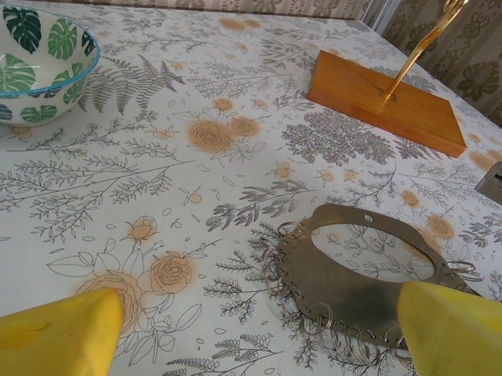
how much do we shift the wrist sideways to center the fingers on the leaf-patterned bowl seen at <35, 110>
Estimate: 156 millimeters left.

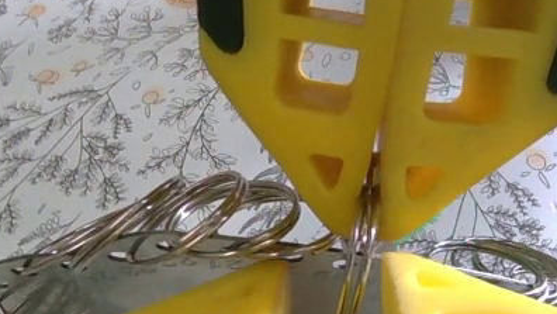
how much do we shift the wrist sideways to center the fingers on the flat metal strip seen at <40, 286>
Estimate: 51 millimeters left.

